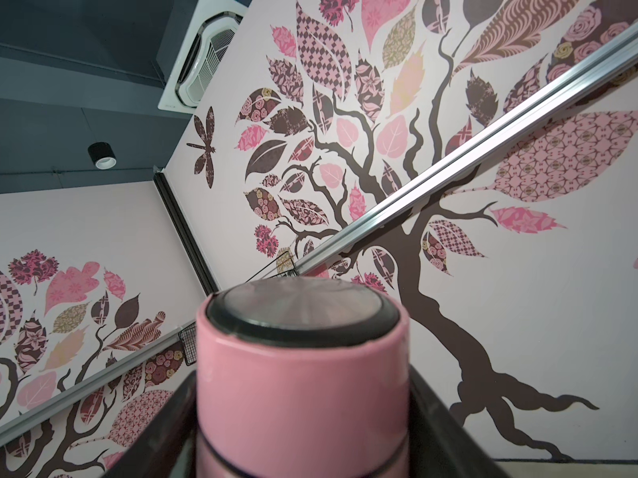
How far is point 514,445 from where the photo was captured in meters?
0.477

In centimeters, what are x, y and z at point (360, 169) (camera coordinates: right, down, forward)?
(8.0, -13.3, 54.8)

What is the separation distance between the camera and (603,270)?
15.56 inches

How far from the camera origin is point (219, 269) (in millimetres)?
809

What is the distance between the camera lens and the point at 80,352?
1.879ft

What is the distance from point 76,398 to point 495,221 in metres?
0.884

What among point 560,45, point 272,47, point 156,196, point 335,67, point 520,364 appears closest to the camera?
point 560,45

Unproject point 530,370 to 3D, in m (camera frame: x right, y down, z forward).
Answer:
(0.319, 0.187, 0.454)

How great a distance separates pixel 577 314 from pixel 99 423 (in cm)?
91.2

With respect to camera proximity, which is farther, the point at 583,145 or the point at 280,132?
the point at 280,132

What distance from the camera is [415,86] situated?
1.555ft

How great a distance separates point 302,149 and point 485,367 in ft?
1.678

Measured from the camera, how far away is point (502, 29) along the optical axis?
1.325 ft

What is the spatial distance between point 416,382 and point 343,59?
567 millimetres

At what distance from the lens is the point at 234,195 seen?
729 mm

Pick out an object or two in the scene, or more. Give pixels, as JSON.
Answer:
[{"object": "thermos", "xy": [300, 393]}]

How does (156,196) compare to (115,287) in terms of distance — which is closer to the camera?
(115,287)

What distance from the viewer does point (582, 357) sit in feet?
1.374
